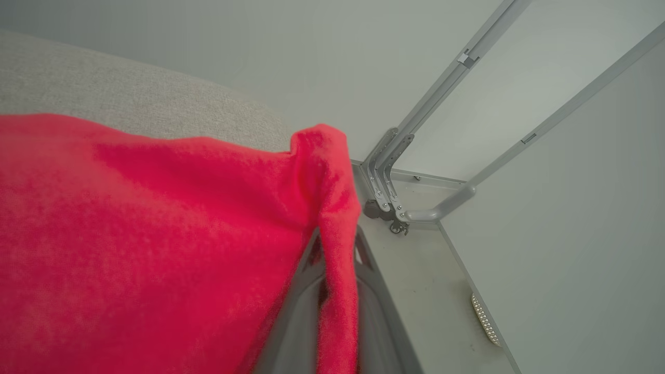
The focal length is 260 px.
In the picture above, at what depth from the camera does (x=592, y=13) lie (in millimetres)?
624

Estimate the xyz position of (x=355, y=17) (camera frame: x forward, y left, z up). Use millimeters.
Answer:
(539, -49, 403)

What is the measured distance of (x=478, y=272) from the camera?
713 millimetres

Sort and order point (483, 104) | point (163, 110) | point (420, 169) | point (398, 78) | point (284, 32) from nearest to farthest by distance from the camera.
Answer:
point (163, 110), point (284, 32), point (398, 78), point (483, 104), point (420, 169)

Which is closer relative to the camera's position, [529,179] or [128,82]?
[128,82]

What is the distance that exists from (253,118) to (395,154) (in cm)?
70.6

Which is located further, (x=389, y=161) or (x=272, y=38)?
(x=389, y=161)

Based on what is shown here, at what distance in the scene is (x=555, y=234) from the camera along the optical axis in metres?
0.63

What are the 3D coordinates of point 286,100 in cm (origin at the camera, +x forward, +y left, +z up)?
(64.4, 11.5, 26.8)

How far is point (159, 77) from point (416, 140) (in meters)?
0.83

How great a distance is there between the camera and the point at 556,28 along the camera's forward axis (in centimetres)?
67.0

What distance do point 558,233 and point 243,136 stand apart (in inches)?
30.12

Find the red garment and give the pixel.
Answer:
(155, 234)

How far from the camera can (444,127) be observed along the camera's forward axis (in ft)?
2.96

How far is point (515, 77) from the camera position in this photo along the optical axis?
2.590 feet

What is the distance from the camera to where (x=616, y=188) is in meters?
0.53

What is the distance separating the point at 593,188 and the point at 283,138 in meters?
0.78

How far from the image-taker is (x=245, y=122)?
270mm
